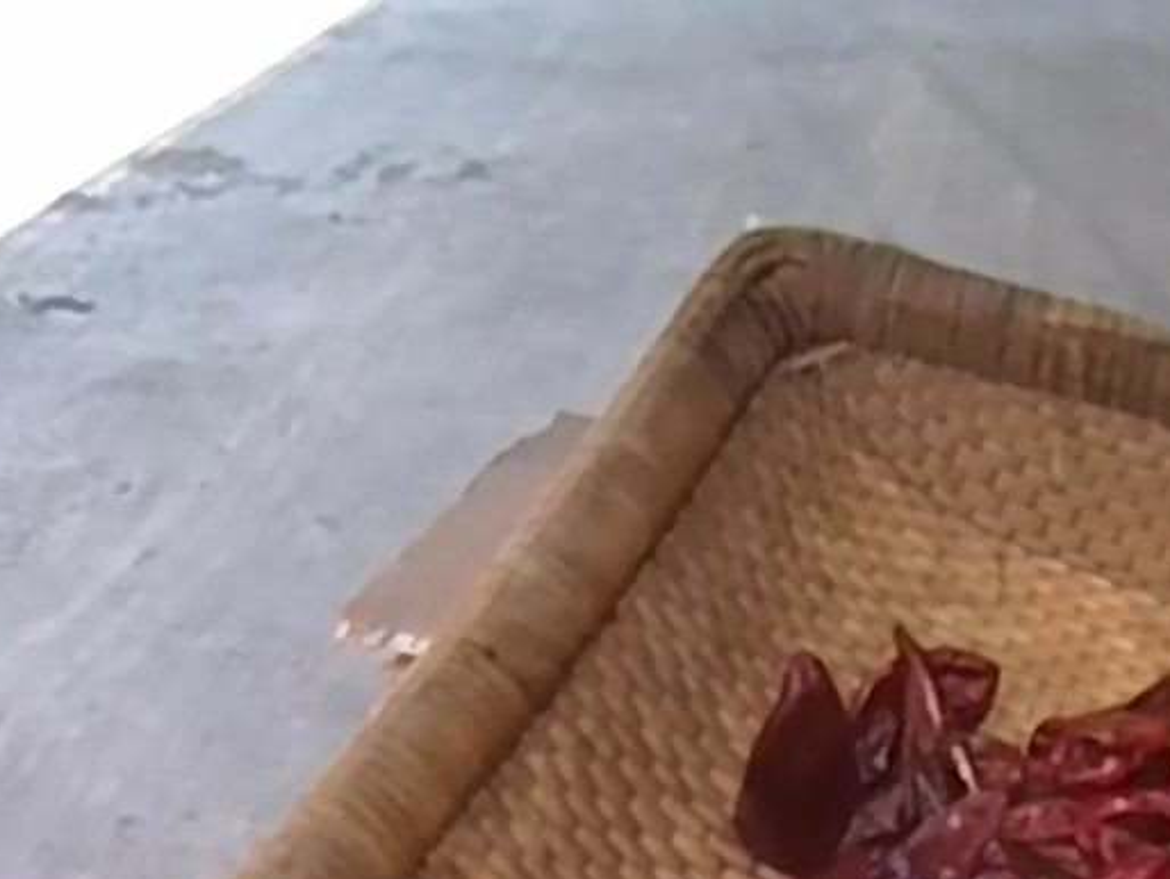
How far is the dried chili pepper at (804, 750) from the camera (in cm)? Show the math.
Edge pixels: (831, 677), (755, 858)
Actual size: about 6.8 cm
Size in the image = sqrt((831 - 755)^2 + (858 - 677)^2) = 196 px
Focal length: about 1580 px
Depth = focal length * actual size / size in the image = 1580 * 6.8 / 196 = 54.8 cm
